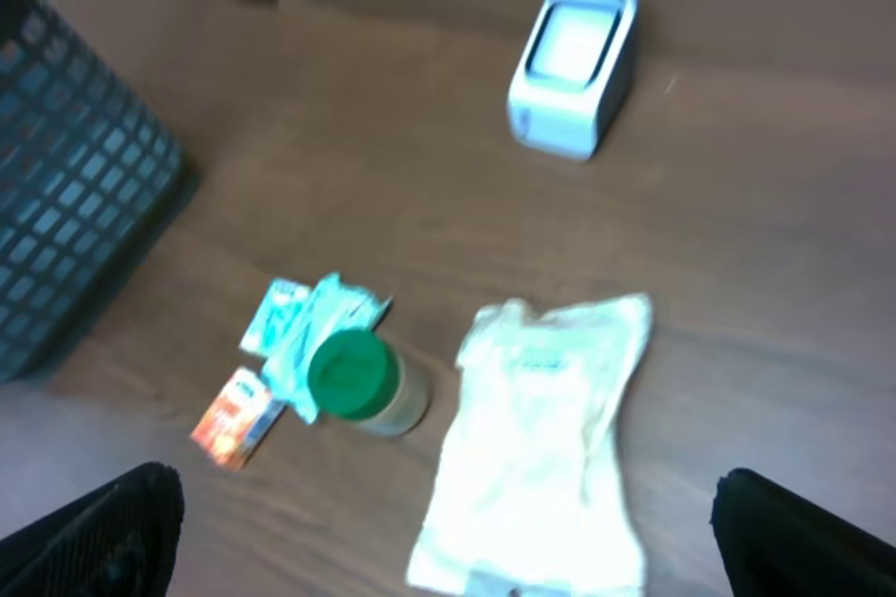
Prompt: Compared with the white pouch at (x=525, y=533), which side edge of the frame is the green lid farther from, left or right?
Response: right

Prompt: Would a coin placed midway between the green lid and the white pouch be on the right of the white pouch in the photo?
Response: no

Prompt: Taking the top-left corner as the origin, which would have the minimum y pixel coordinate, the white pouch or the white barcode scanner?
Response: the white barcode scanner

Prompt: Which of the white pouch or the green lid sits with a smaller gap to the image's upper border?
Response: the green lid

